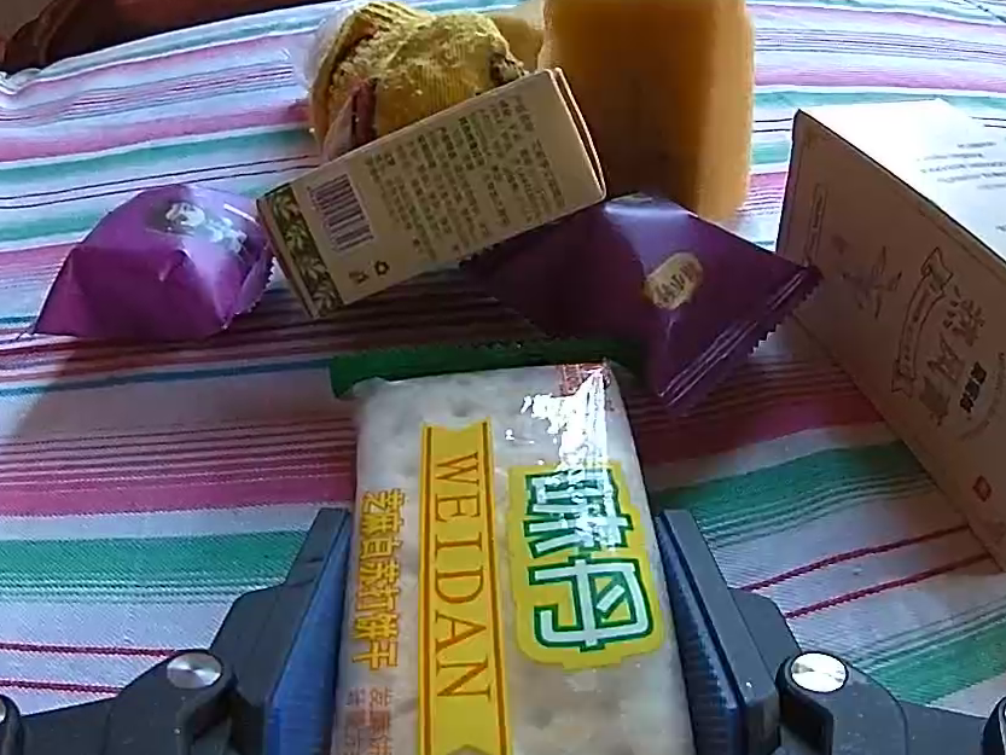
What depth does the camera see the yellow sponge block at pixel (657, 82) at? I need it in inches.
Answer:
7.0 inches
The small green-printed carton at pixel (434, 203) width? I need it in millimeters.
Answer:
30 millimeters
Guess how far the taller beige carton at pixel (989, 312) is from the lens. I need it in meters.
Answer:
0.108 meters
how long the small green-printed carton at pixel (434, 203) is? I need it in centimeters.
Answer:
7.1 centimeters
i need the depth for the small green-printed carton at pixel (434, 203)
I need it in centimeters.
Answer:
15.2 centimeters
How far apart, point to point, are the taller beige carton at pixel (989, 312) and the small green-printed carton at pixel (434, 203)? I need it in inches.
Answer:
4.3 inches
